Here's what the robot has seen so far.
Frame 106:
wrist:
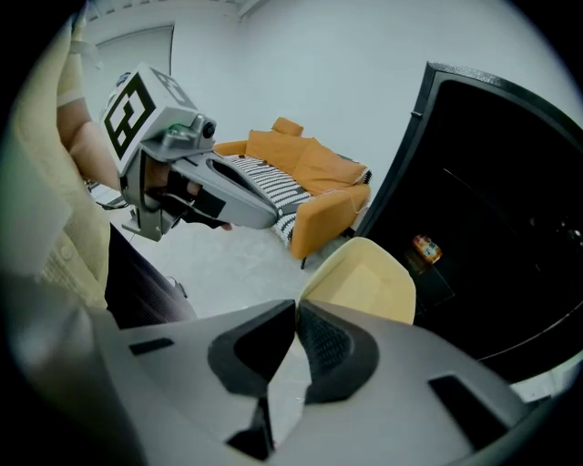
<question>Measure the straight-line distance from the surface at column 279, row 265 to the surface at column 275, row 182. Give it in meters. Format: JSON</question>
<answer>{"value_m": 0.650}</answer>
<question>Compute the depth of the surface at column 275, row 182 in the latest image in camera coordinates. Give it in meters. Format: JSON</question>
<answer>{"value_m": 1.063}</answer>
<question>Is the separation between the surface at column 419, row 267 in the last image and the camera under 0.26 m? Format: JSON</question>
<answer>{"value": false}</answer>
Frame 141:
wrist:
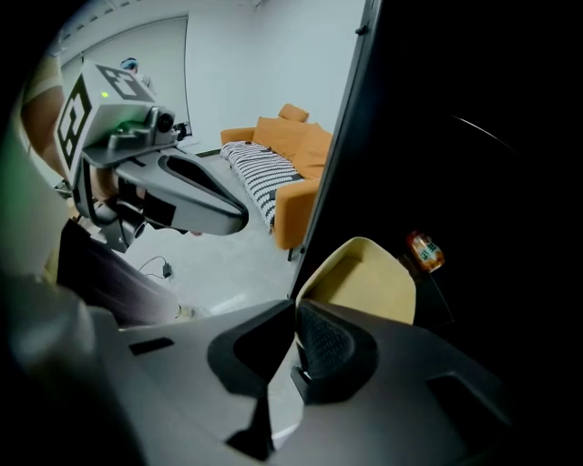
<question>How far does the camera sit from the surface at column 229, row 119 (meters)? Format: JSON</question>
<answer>{"value_m": 1.591}</answer>
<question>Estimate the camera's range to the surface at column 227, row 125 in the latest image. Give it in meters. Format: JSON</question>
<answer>{"value_m": 1.655}</answer>
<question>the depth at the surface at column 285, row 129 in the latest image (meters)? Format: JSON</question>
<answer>{"value_m": 1.049}</answer>
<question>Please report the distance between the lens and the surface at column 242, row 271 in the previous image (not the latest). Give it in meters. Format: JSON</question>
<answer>{"value_m": 0.903}</answer>
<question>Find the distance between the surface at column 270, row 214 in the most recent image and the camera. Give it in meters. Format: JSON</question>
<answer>{"value_m": 0.704}</answer>
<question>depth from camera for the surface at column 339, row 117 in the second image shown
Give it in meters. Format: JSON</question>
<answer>{"value_m": 0.141}</answer>
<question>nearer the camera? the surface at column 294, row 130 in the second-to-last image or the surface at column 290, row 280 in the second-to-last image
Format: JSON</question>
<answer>{"value": "surface at column 290, row 280 in the second-to-last image"}</answer>
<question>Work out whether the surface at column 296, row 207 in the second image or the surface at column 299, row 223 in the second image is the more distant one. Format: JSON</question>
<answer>{"value": "surface at column 299, row 223 in the second image"}</answer>
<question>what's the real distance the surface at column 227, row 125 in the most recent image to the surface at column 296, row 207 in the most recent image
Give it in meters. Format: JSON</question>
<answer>{"value_m": 2.112}</answer>
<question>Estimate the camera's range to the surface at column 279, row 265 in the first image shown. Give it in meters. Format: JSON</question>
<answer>{"value_m": 0.976}</answer>
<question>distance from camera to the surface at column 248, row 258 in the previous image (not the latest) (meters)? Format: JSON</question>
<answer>{"value_m": 0.980}</answer>
